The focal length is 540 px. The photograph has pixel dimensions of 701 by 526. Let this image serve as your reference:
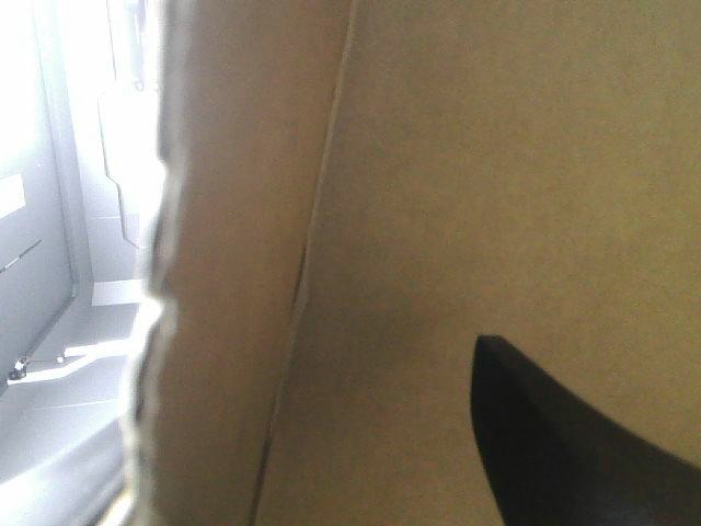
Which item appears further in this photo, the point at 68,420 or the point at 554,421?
the point at 68,420

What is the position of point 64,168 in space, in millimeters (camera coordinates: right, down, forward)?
(-2045, -493, 3965)

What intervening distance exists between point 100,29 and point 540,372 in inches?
172.56

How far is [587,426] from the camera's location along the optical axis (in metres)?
0.08

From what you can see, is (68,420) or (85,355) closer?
(85,355)

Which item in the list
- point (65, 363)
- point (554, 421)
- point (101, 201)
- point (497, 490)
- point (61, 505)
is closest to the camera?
point (61, 505)

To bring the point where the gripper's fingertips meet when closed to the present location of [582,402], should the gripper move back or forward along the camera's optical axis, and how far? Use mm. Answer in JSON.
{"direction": "back", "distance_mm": 31}

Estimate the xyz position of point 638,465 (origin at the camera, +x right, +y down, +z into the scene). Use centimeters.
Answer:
(3.7, 2.9, 7.0)

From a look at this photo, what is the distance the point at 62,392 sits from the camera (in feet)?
12.34

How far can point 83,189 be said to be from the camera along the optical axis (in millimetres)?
4094

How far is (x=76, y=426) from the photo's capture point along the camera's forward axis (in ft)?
11.58

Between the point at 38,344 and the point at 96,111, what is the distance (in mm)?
1698

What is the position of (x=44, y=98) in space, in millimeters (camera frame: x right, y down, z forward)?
(-2084, -955, 3781)

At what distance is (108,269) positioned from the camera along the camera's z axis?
4.74 meters

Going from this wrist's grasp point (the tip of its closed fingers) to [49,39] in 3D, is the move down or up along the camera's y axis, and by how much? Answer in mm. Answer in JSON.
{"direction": "up", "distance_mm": 1375}

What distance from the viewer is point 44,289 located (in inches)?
152.35

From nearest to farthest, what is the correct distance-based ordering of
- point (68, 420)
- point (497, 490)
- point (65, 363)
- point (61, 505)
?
point (61, 505), point (497, 490), point (65, 363), point (68, 420)

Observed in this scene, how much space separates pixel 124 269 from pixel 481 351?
16.702 feet

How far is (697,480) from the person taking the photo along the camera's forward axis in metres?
0.07

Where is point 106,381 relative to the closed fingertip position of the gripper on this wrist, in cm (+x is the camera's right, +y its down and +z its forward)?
(-171.5, 101.4, 379.3)

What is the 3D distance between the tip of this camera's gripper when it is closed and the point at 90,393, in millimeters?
4207

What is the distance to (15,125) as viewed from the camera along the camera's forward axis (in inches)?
139.10

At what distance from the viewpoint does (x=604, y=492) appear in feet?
0.21

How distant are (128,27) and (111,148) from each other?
0.85 metres

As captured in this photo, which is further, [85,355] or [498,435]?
[85,355]

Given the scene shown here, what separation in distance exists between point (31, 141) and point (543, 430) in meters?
4.25
